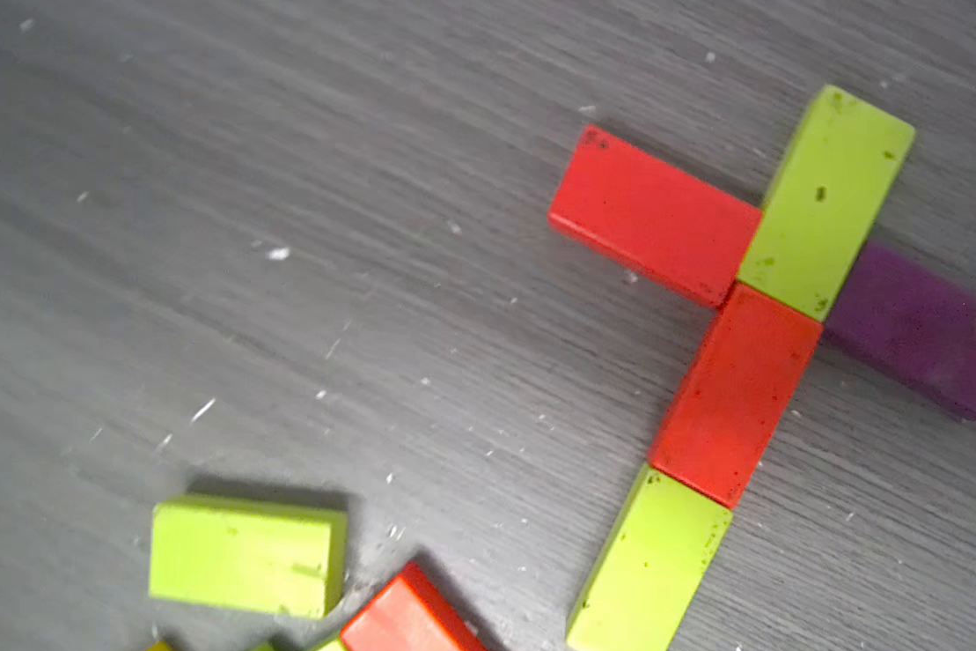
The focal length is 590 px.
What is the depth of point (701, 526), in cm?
18.0
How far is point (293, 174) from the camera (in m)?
0.20
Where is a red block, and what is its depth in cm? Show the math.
Position in the image: (630, 206)
Edges: (565, 174), (739, 262)
Span in pixels = √((739 - 565)² + (262 - 174)²) = 195 px
True span ≈ 5.8 cm
Distance from the camera = focal length · true span / span in pixels = 590 · 5.8 / 195 = 17.5 cm
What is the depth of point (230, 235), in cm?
20.3
